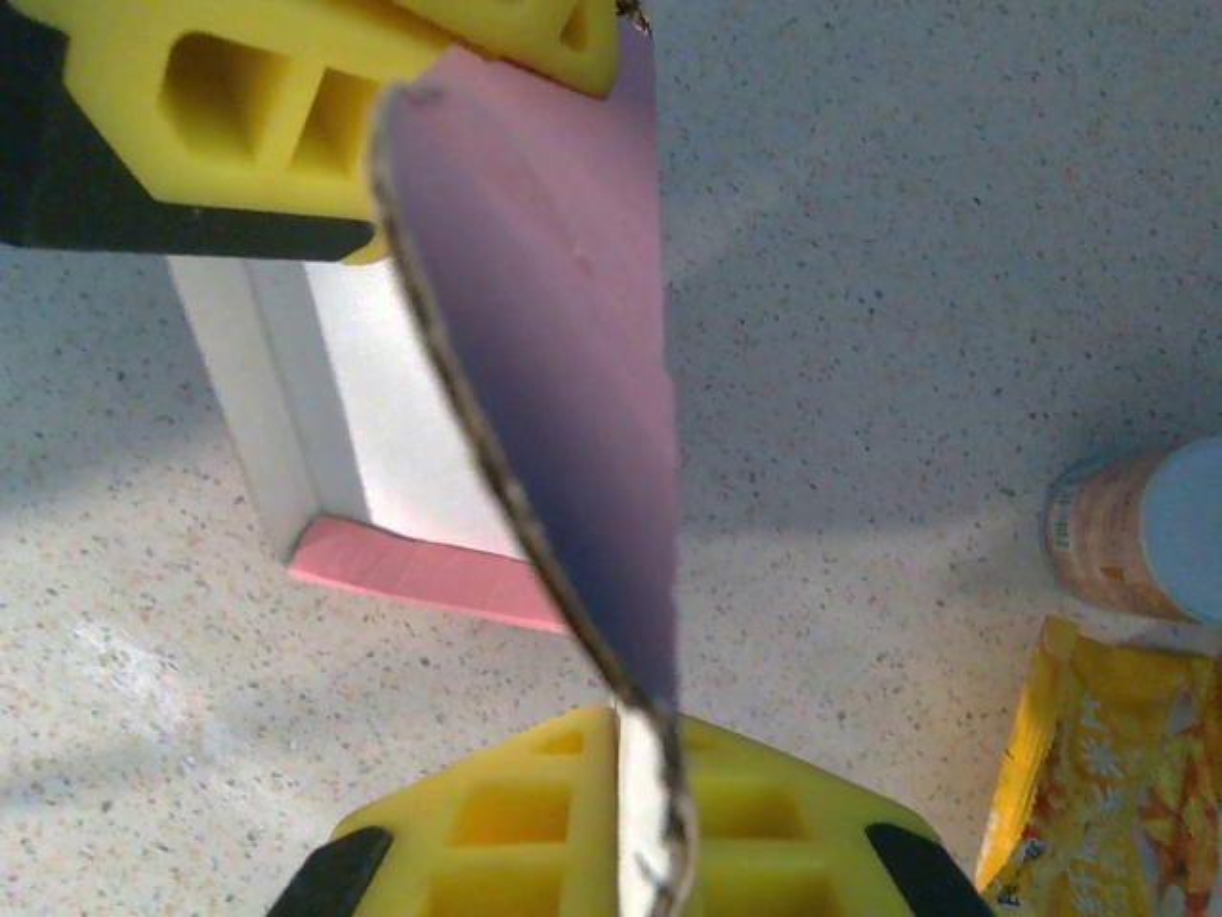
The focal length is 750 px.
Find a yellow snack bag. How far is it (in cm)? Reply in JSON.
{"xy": [1104, 803], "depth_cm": 29.7}
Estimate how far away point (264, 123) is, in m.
0.065
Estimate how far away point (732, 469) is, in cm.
33.4
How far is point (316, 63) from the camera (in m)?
0.063
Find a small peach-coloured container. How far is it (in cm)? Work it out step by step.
Location: (1135, 520)
Endpoints: (1132, 457), (1132, 612)
Size in the image = 612 - 457 = 155 px
True size ≈ 6.4 cm
Depth = focal length × true size / size in the image = 750 × 6.4 / 155 = 31.0 cm
